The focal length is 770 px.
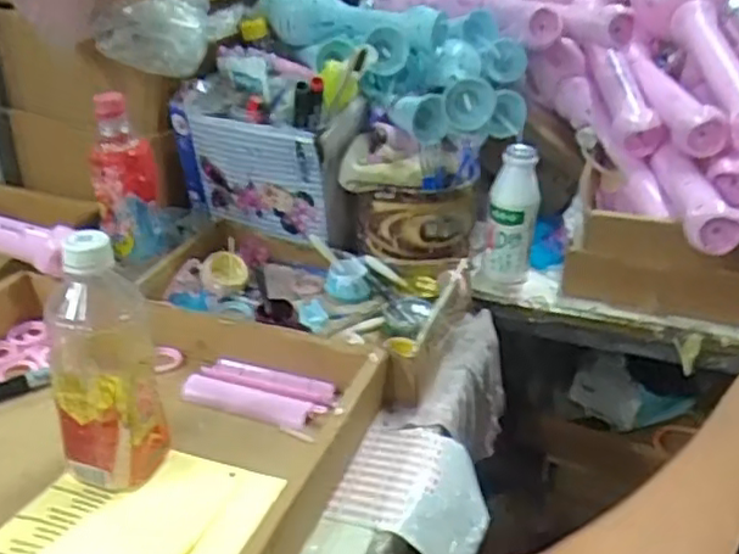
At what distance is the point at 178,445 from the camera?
590 millimetres

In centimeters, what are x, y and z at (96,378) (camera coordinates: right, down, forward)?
(-17.8, 6.6, 49.4)

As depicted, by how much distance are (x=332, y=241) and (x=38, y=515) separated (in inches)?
16.27

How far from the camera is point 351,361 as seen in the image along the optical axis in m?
0.635

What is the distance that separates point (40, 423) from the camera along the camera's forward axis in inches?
23.35

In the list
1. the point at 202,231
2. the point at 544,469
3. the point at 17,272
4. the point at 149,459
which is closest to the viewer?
the point at 149,459

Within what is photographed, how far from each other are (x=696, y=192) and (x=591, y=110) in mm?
240

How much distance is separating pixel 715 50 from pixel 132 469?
0.805 metres

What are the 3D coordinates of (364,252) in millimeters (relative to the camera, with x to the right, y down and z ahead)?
(-5, -26, 823)

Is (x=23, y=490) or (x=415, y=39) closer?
(x=23, y=490)

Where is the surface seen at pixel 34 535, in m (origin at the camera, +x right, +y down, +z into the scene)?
(-0.217, 0.167, 0.490)

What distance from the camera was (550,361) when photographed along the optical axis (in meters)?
1.011

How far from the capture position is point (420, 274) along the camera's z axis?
80.2 centimetres

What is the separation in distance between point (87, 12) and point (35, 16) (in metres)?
0.053

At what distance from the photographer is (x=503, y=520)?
3.309 feet

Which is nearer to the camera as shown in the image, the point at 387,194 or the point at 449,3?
the point at 387,194

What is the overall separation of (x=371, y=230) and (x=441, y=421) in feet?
0.806

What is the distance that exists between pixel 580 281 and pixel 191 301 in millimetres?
405

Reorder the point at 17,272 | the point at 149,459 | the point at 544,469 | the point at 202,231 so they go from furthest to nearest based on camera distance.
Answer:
1. the point at 544,469
2. the point at 202,231
3. the point at 17,272
4. the point at 149,459

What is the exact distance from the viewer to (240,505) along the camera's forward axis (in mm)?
546

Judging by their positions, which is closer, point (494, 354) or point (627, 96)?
point (494, 354)

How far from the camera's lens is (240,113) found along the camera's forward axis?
757 millimetres

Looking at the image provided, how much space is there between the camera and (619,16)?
0.834m
